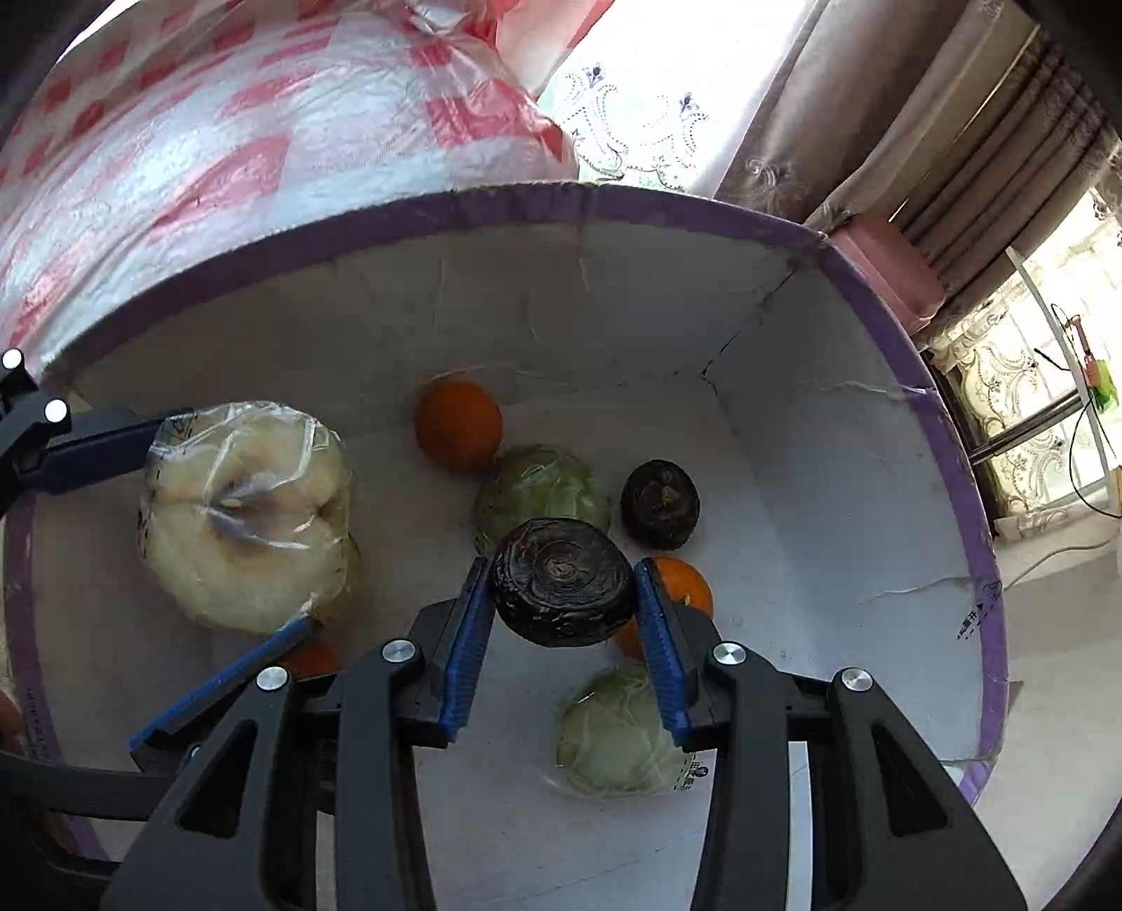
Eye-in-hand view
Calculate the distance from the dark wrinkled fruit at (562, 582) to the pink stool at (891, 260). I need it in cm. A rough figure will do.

Approximately 97 cm

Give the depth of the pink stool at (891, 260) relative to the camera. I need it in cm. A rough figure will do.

Approximately 63 cm

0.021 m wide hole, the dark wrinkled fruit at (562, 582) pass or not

No

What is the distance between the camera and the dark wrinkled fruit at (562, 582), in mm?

Approximately 111 mm

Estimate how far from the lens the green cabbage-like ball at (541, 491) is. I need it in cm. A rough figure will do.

Approximately 17 cm

